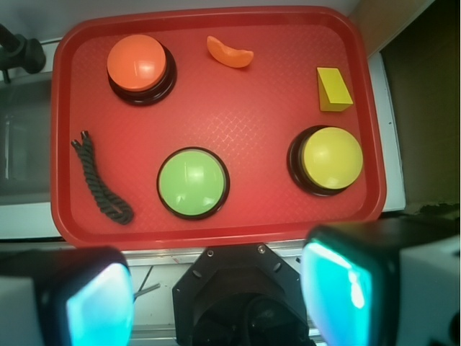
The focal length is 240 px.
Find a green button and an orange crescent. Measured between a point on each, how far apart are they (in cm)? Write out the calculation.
Green button: at (191, 182), depth ≈ 25.8 cm
Orange crescent: at (231, 52), depth ≈ 28.0 cm
Difference in the image plane ≈ 16.0 cm
Depth difference = 28.0 - 25.8 = 2.2 cm
Total distance = √(difference in the image plane² + depth difference²) = √(16.0² + 2.2²) = 16.2 cm
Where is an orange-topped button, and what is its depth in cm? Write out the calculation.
Position in the image: (139, 65)
Edges: (106, 63), (166, 63)
Size in the image = 166 - 106 = 60 px
Actual size ≈ 6.8 cm
Depth = focal length × actual size / size in the image = 240 × 6.8 / 60 = 27.2 cm
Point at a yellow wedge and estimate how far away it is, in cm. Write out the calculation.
Position in the image: (333, 89)
Edges: (318, 90), (347, 88)
Size in the image = √((347 - 318)² + (90 - 88)²) = 29 px
Actual size ≈ 3.6 cm
Depth = focal length × actual size / size in the image = 240 × 3.6 / 29 = 29.8 cm
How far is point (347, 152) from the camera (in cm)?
26.3
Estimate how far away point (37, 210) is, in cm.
29.6
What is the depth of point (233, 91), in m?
0.295
